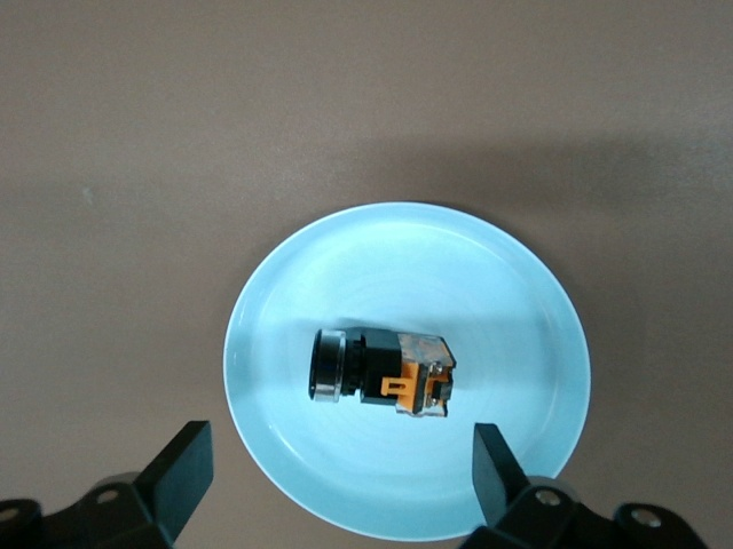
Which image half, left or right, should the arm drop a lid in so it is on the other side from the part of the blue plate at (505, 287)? Left.
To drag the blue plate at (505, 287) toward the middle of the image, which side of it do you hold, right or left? Left.
